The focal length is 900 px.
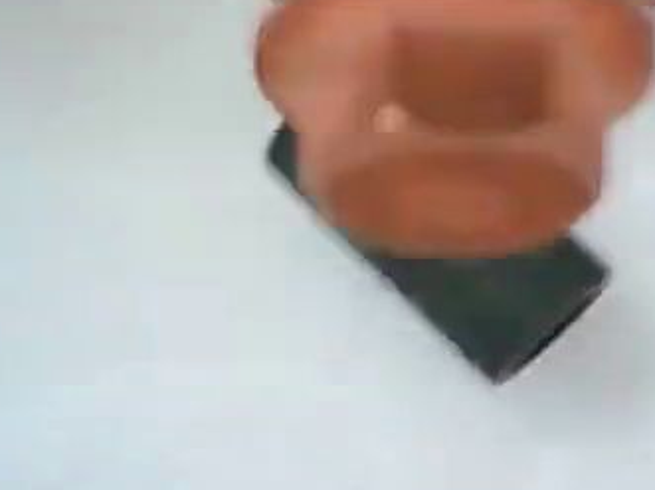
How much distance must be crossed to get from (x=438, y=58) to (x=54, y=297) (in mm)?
147

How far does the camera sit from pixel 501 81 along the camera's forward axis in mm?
72

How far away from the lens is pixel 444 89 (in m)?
0.072

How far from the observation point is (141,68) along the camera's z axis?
0.618 feet

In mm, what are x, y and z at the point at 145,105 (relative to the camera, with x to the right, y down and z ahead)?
(-39, -30, 191)

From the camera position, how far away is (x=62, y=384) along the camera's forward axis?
20.4 cm

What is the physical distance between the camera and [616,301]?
22.6cm

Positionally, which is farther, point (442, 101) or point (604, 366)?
point (604, 366)

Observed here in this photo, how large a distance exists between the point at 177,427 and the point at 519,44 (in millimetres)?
160

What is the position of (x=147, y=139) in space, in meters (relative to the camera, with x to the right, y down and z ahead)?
(-0.039, -0.023, 0.193)

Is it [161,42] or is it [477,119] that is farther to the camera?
[161,42]

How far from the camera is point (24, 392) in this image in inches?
7.96

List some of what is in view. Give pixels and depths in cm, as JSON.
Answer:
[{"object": "held bolt", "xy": [450, 97], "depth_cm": 7.2}]

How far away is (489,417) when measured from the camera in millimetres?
228

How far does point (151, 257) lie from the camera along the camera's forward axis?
200 mm

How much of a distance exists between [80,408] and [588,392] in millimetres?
122

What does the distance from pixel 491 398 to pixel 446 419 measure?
0.012m
